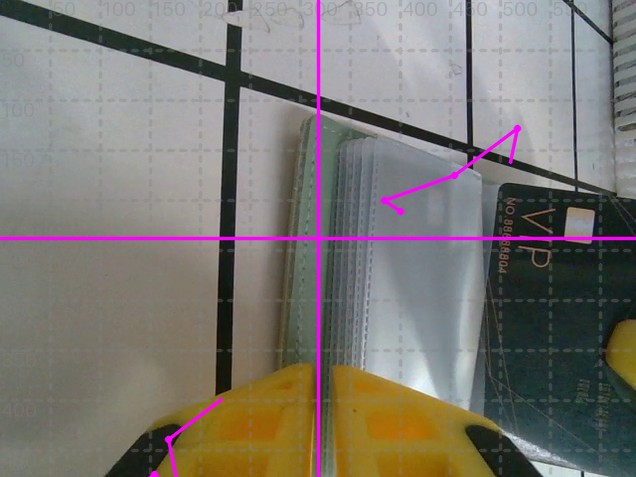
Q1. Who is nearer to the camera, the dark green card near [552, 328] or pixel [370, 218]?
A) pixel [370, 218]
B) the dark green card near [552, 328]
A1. A) pixel [370, 218]

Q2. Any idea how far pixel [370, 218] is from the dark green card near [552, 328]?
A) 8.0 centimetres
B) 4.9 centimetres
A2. A) 8.0 centimetres

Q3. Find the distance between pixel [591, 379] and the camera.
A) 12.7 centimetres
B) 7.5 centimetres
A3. A) 12.7 centimetres

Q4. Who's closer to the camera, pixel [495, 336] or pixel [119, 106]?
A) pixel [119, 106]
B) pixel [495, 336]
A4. A) pixel [119, 106]

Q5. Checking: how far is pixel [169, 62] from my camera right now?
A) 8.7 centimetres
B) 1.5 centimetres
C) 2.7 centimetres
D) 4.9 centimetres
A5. A) 8.7 centimetres

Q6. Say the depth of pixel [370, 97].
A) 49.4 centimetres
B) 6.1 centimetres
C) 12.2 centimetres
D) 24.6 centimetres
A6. C) 12.2 centimetres

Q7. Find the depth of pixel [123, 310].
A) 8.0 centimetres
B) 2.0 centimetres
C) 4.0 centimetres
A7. A) 8.0 centimetres

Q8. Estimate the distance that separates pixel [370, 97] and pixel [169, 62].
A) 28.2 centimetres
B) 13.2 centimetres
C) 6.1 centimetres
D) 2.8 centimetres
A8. C) 6.1 centimetres

